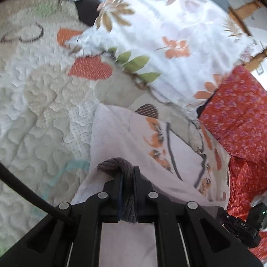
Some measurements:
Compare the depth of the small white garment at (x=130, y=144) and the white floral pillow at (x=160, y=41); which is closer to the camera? small white garment
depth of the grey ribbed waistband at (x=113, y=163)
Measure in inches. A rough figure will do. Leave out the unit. 5
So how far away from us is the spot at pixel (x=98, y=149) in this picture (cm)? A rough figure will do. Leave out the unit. 16
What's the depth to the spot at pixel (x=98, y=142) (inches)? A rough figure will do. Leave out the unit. 6
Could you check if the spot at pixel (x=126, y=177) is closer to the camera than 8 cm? No
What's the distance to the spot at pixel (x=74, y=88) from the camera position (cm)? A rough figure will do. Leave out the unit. 18
